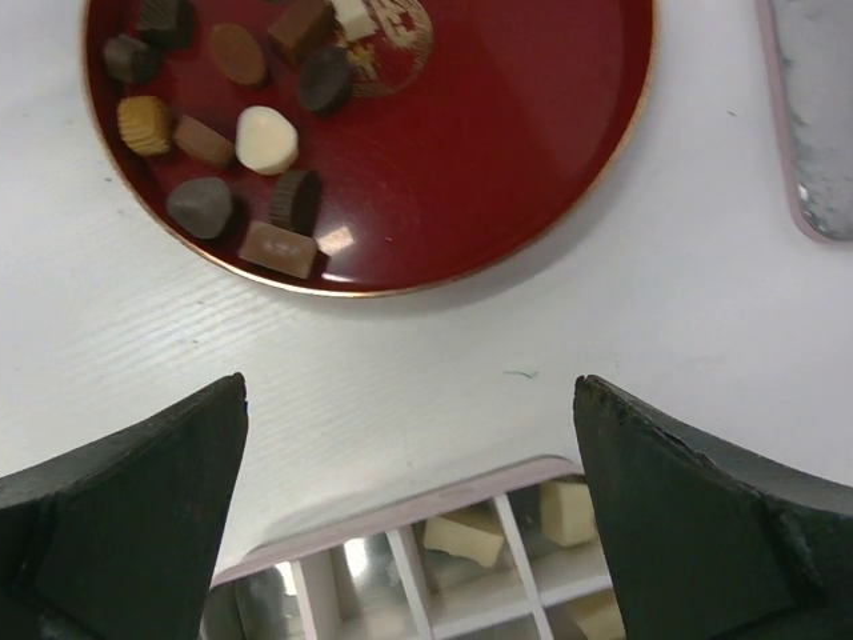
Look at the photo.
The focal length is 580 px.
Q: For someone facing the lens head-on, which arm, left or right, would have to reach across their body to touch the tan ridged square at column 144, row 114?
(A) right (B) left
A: B
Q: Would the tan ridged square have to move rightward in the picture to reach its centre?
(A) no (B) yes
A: B
